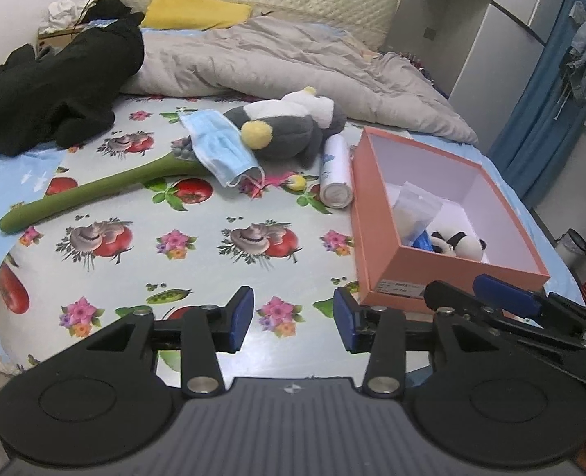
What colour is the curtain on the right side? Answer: Blue
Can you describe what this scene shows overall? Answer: A black two-fingered gripper reaches over a white sheet printed with flowers and fruit. A plush toy, a light blue pleated item, a long green object and an open box with a few things inside are spread across it. Bedding and dark fabric lie along the far edge, and a blue curtain hangs on the right.
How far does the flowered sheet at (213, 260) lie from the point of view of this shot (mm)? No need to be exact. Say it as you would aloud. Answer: four hundred sixteen millimetres
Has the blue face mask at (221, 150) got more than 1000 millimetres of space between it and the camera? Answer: no
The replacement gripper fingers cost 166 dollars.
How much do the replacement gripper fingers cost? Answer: The replacement gripper fingers cost 166 dollars.
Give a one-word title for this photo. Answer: Bedroom
